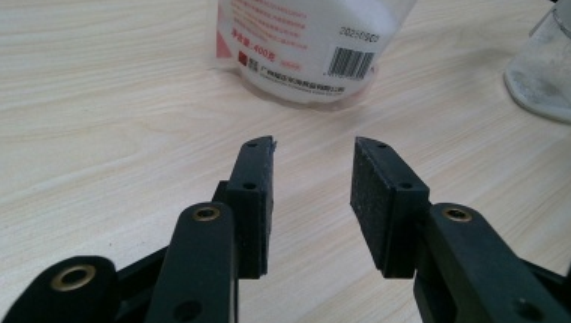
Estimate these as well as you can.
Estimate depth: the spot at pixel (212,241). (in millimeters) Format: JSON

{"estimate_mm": 65}

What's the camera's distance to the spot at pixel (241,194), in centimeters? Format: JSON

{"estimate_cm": 8}

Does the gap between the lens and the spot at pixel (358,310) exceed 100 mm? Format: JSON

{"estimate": true}

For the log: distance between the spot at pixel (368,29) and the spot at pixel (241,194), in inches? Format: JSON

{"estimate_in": 6}

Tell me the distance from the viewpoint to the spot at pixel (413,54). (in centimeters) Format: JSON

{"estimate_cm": 32}

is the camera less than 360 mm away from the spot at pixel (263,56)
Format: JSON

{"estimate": true}

